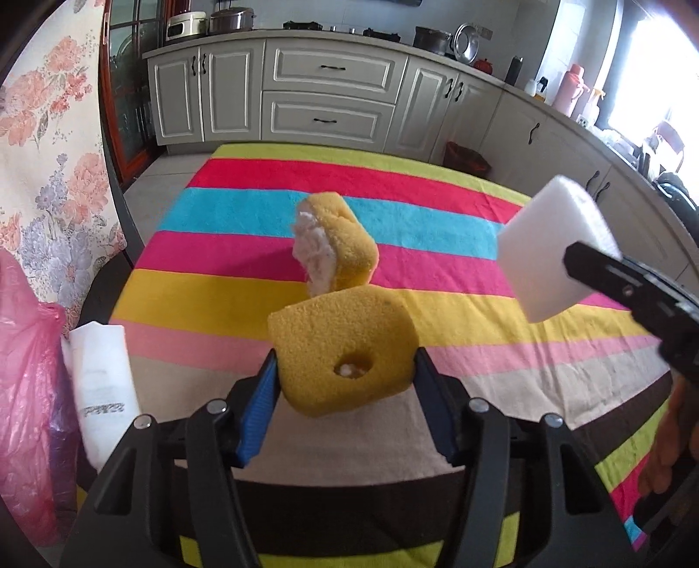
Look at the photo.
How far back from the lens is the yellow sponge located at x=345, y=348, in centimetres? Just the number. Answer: 11.6
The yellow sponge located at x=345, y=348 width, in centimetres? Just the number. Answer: 6.4
